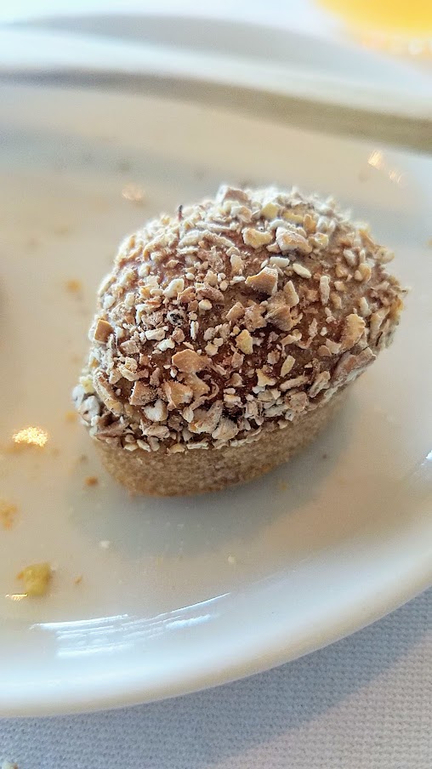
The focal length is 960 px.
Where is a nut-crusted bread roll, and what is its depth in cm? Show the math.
Pixel: (230, 337)
Opposite edges: (102, 457), (352, 225)
Span in the image = √((352 - 102)² + (457 - 225)²) = 341 px
True span ≈ 7.0 cm
Distance = focal length · true span / span in the image = 960 · 7.0 / 341 = 19.7 cm
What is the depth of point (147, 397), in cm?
19.2
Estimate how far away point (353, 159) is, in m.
0.271
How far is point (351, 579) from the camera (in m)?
0.189
